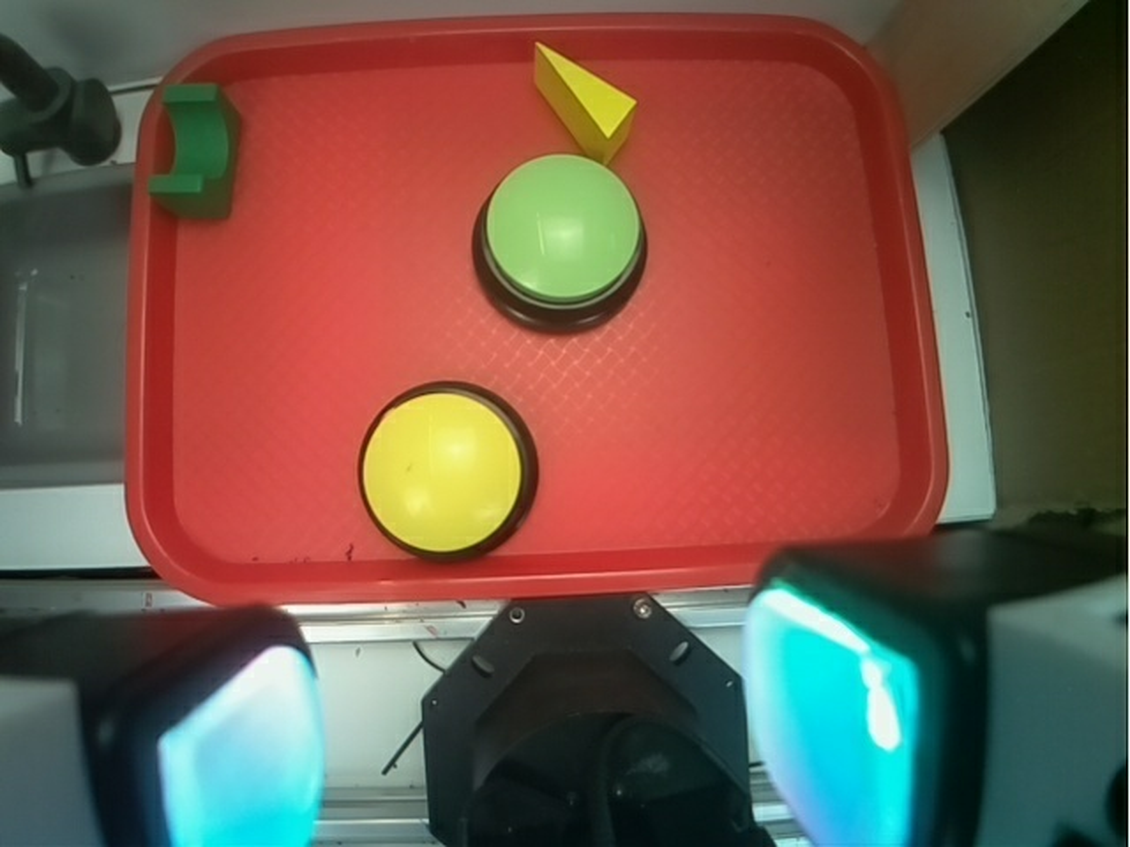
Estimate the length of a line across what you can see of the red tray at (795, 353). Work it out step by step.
Physical size ≈ 41.5 cm
Edge pixels: (129, 326), (926, 287)
Size in the image = √((926 − 129)² + (326 − 287)²) = 798 px
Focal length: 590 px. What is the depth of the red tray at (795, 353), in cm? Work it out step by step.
Depth = focal length × physical size ÷ size in the image = 590 × 41.5 ÷ 798 = 30.7 cm
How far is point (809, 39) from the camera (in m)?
0.30
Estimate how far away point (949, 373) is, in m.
0.30
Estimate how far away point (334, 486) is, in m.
0.30
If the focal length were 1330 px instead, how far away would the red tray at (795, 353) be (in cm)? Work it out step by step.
Depth = focal length × physical size ÷ size in the image = 1330 × 41.5 ÷ 798 = 69.2 cm
